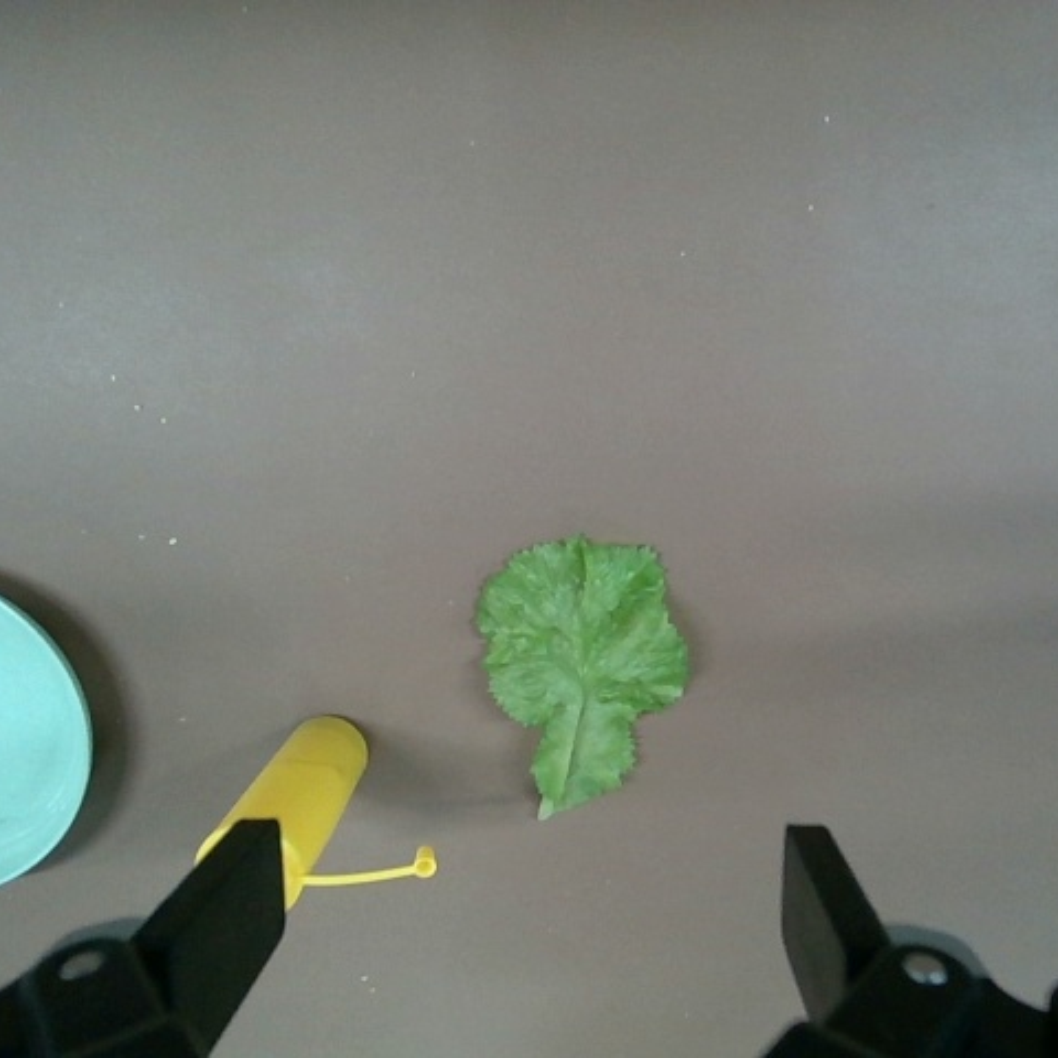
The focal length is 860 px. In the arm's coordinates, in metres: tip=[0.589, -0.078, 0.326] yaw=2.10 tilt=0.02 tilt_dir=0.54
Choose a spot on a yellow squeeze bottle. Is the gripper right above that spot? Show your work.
Yellow squeeze bottle: at (307, 783)
Going straight down, the gripper lands at: (573, 558)
Offset right in the picture: about -0.133 m
Offset up in the picture: about -0.101 m
Picture right, in the arm's axes = (cos(yaw), sin(yaw)) = (cos(2.10), sin(2.10)) = (-0.505, 0.863)
Picture up, in the arm's axes = (-sin(yaw), cos(yaw)) = (-0.863, -0.505)
Move = offset right * picture right + offset up * picture up = -0.133 * (-0.505, 0.863) + (-0.101) * (-0.863, -0.505) = (0.154, -0.064) m
Goal = tip + move = (0.589, -0.078) + (0.154, -0.064) = (0.743, -0.142) m
Distance to move = sqrt(0.154^2 + (-0.064)^2) = 0.167 m
Lined up (within 0.02 m)? 0.167 >= 0.02, so no
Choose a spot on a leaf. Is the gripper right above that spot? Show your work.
Leaf: at (585, 649)
Going straight down, the gripper lands at: (573, 558)
Offset right in the picture: about 0.006 m
Offset up in the picture: about -0.052 m
Picture right, in the arm's axes = (cos(yaw), sin(yaw)) = (cos(2.10), sin(2.10)) = (-0.505, 0.863)
Picture up, in the arm's axes = (-sin(yaw), cos(yaw)) = (-0.863, -0.505)
Move = offset right * picture right + offset up * picture up = 0.006 * (-0.505, 0.863) + (-0.052) * (-0.863, -0.505) = (0.042, 0.031) m
Goal = tip + move = (0.589, -0.078) + (0.042, 0.031) = (0.631, -0.047) m
Distance to move = sqrt(0.042^2 + 0.031^2) = 0.052 m
Lined up (within 0.02 m)? 0.052 >= 0.02, so no
